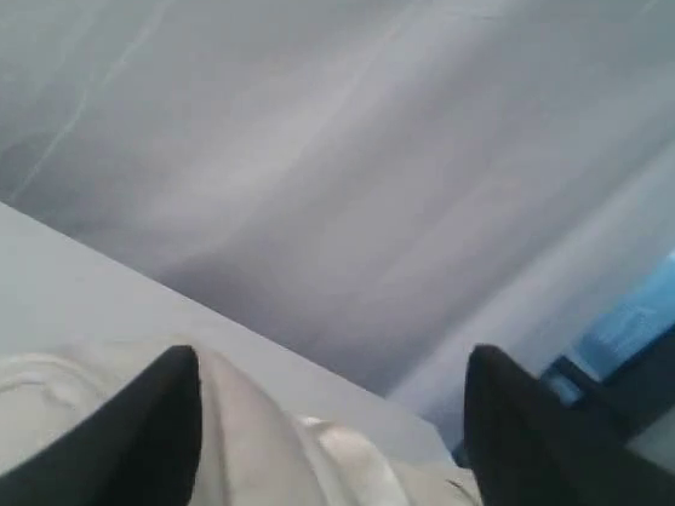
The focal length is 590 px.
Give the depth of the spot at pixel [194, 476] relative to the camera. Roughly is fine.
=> Approximately 114 millimeters.
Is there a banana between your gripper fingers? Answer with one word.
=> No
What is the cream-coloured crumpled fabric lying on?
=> It is lying on a flat, pale grey surface.
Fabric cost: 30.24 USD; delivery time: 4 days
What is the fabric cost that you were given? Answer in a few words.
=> 30.24 USD
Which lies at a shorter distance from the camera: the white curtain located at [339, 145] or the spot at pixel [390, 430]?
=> The white curtain located at [339, 145].
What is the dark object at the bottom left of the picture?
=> It is one of your gripper's fingers.
